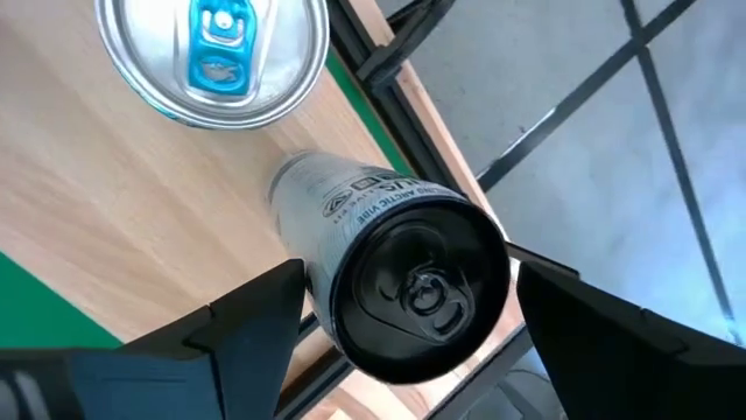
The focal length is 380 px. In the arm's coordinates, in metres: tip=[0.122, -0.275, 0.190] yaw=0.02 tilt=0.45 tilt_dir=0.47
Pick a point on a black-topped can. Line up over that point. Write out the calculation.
Black-topped can: pixel (400, 245)
Going straight down, the gripper lands at: (413, 276)
Error right in the picture ~ -0.008 m
Error up in the picture ~ 0.012 m
Picture right, in the arm's axes = (cos(yaw), sin(yaw)) = (cos(0.02), sin(0.02)) = (1.000, 0.020)
Picture up, in the arm's axes = (-sin(yaw), cos(yaw)) = (-0.020, 1.000)
Move = error right * picture right + error up * picture up = -0.008 * (1.000, 0.020) + 0.012 * (-0.020, 1.000) = (-0.008, 0.012) m
Target = tip + move = (0.122, -0.275) + (-0.008, 0.012) = (0.114, -0.263) m
Length of the move = sqrt((-0.008)**2 + 0.012**2) = 0.014 m
Lined up to begin with (within 0.02 m)? 0.014 < 0.02, so yes
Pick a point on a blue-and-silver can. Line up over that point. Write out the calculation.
Blue-and-silver can: pixel (218, 58)
Going straight down, the gripper lands at: (413, 276)
Error right in the picture ~ -0.048 m
Error up in the picture ~ 0.073 m
Picture right, in the arm's axes = (cos(yaw), sin(yaw)) = (cos(0.02), sin(0.02)) = (1.000, 0.020)
Picture up, in the arm's axes = (-sin(yaw), cos(yaw)) = (-0.020, 1.000)
Move = error right * picture right + error up * picture up = -0.048 * (1.000, 0.020) + 0.073 * (-0.020, 1.000) = (-0.049, 0.072) m
Target = tip + move = (0.122, -0.275) + (-0.049, 0.072) = (0.073, -0.203) m
Length of the move = sqrt((-0.049)**2 + 0.072**2) = 0.087 m
Lined up to begin with (within 0.02 m)? 0.087 >= 0.02, so no
